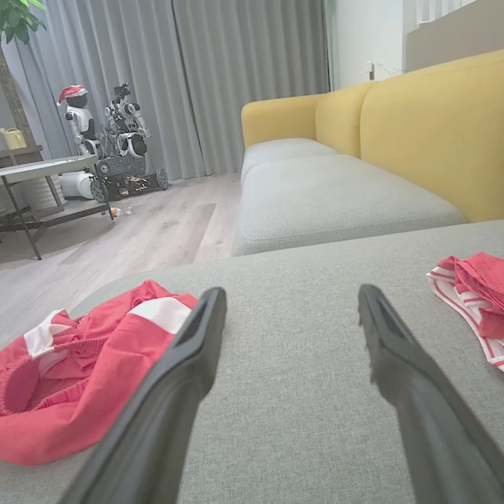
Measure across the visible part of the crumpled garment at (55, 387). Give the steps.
Actual size ≈ 21.4 cm
Edge pixels: (3, 461), (124, 292)
Size in the image = √((124 − 3)² + (461 − 292)²) = 208 px
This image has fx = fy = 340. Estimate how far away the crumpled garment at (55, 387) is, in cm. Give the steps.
Distance = focal length × actual size / size in the image = 340 × 21.4 / 208 = 35.0 cm
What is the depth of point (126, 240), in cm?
195.7
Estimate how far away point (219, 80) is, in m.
3.431
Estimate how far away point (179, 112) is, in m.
3.500
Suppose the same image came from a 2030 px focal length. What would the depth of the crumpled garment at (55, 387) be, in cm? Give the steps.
Distance = focal length × actual size / size in the image = 2030 × 21.4 / 208 = 208.9 cm
